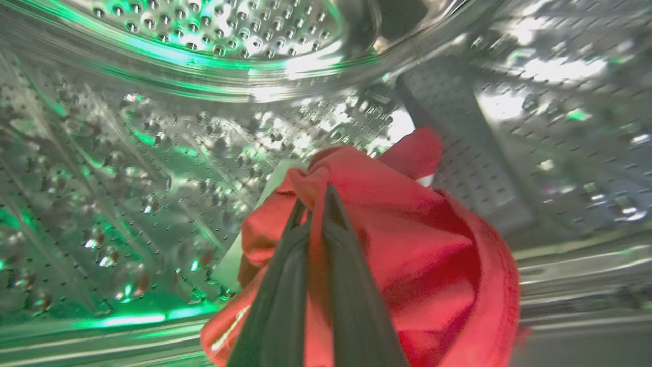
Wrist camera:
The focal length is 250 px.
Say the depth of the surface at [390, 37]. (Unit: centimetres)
29.1

